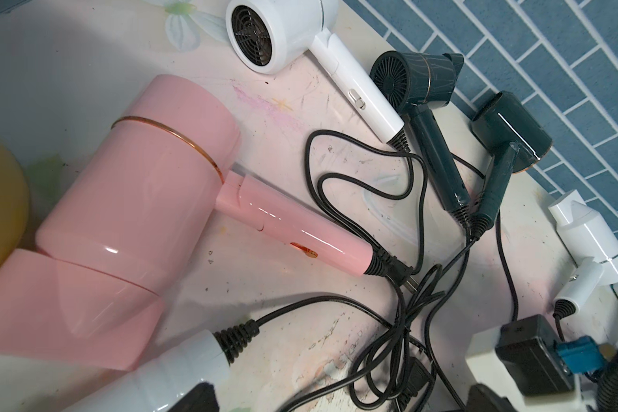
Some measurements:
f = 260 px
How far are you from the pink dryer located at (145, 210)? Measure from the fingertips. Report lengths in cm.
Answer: 13.2 centimeters
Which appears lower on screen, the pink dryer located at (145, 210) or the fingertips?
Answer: the fingertips
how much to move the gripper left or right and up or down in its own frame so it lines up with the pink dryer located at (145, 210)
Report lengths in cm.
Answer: left by 10.6 centimeters / up by 3.4 centimeters
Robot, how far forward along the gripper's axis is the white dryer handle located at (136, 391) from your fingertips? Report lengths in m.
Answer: 0.026 meters
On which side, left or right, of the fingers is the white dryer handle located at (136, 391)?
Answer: left
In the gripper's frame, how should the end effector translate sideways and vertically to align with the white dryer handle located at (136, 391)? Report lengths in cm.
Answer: left by 10.6 centimeters / down by 4.1 centimeters
